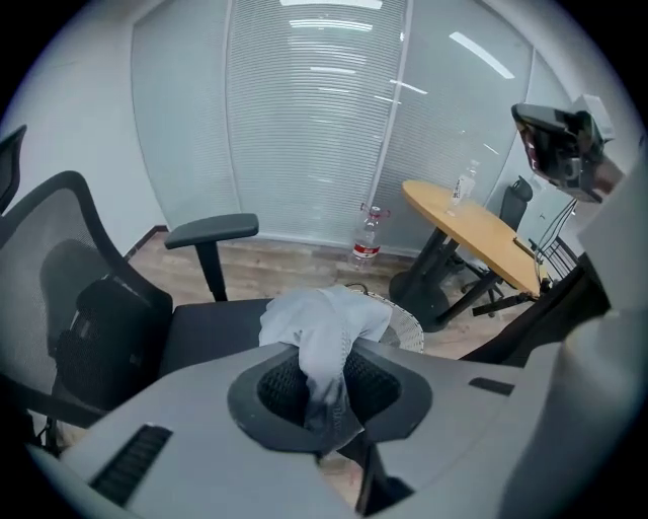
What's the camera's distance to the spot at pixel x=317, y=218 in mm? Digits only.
1287
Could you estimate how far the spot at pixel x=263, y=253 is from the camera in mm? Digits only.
1290
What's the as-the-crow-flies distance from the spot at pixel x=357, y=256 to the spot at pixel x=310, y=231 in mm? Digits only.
501
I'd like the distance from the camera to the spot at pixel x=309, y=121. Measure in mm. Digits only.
778
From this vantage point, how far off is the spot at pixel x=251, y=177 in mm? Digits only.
1049
